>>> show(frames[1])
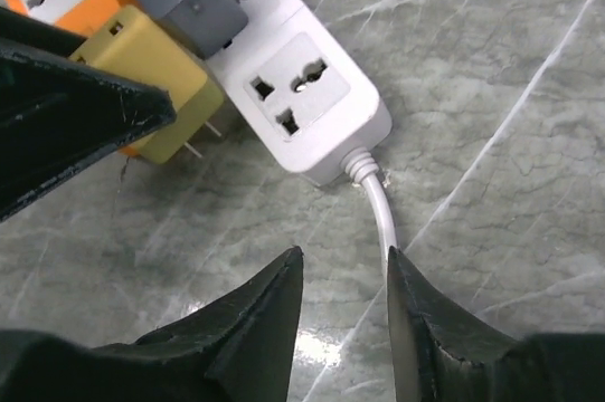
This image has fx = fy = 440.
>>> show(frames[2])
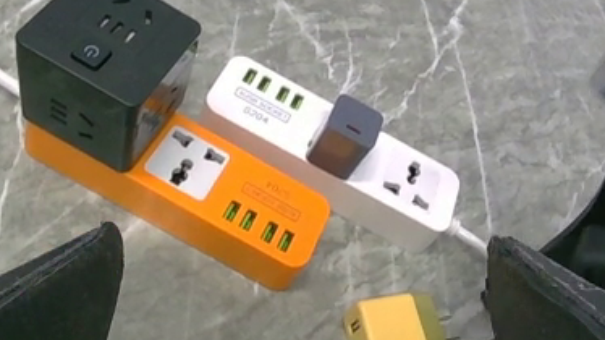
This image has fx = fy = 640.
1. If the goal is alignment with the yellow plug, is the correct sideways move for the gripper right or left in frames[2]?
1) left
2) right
2
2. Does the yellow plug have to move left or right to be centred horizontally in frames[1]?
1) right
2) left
1
